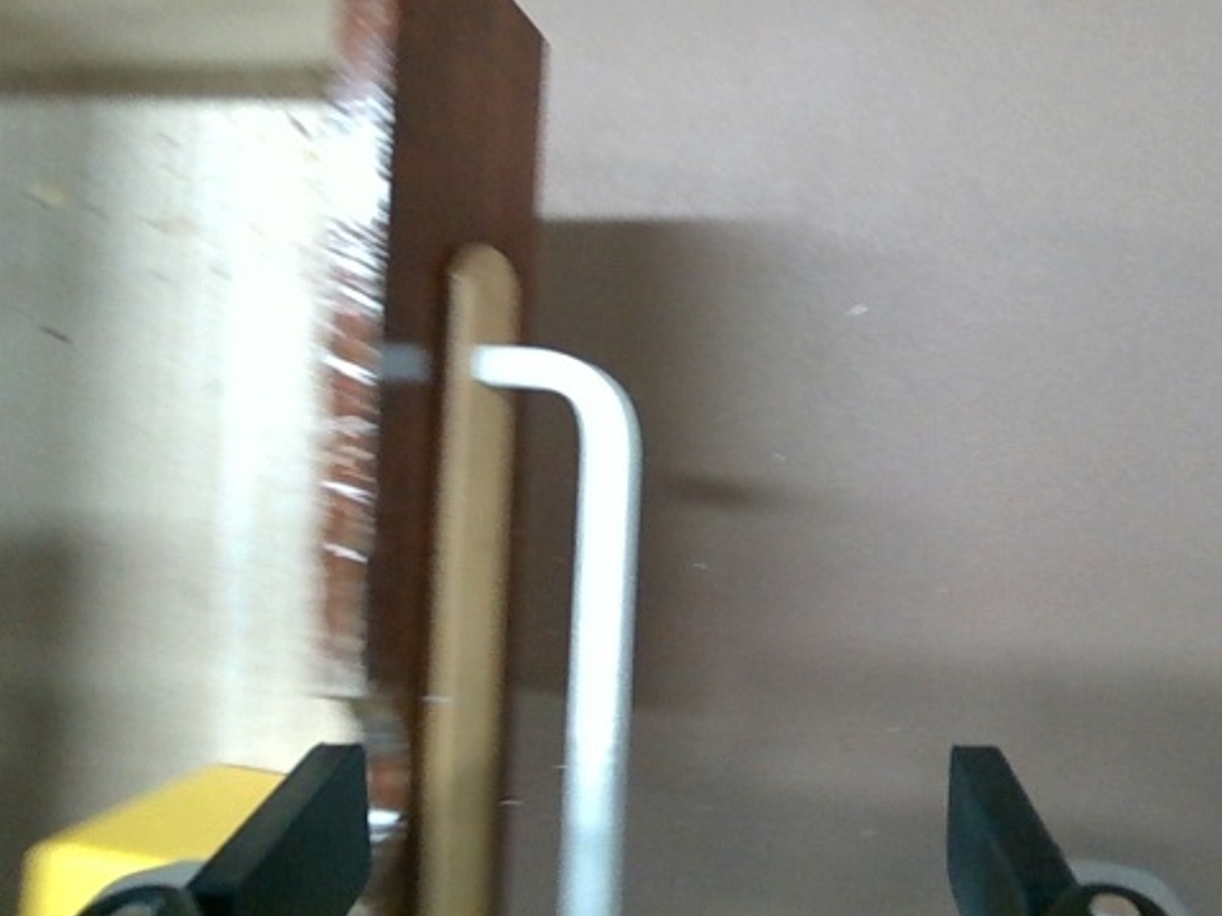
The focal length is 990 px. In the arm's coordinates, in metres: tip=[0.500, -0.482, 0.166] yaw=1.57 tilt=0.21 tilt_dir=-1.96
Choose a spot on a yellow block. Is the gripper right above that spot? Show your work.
Yellow block: at (141, 845)
Going straight down, the gripper lands at: (792, 583)
Gap right in the picture ≈ -0.112 m
Gap up in the picture ≈ -0.025 m
Picture right, in the arm's axes = (cos(yaw), sin(yaw)) = (cos(1.57), sin(1.57)) = (0.001, 1.000)
Picture up, in the arm's axes = (-sin(yaw), cos(yaw)) = (-1.000, 0.001)
Move = gap right * picture right + gap up * picture up = -0.112 * (0.001, 1.000) + (-0.025) * (-1.000, 0.001) = (0.025, -0.112) m
New position = tip + move = (0.500, -0.482) + (0.025, -0.112) = (0.525, -0.594) m
Length of the move = sqrt(0.025^2 + (-0.112)^2) = 0.115 m
Lined up (within 0.02 m)? 0.115 >= 0.02, so no
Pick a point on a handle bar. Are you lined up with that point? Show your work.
Handle bar: at (590, 651)
Going straight down, the gripper lands at: (792, 583)
Gap right in the picture ≈ -0.022 m
Gap up in the picture ≈ 0.013 m (measured parallel to the ground, though from here the point appears below the landing spot)
Picture right, in the arm's axes = (cos(yaw), sin(yaw)) = (cos(1.57), sin(1.57)) = (0.001, 1.000)
Picture up, in the arm's axes = (-sin(yaw), cos(yaw)) = (-1.000, 0.001)
Move = gap right * picture right + gap up * picture up = -0.022 * (0.001, 1.000) + 0.013 * (-1.000, 0.001) = (-0.013, -0.022) m
New position = tip + move = (0.500, -0.482) + (-0.013, -0.022) = (0.487, -0.504) m
Length of the move = sqrt((-0.013)^2 + (-0.022)^2) = 0.026 m
Lined up (within 0.02 m)? 0.026 >= 0.02, so no
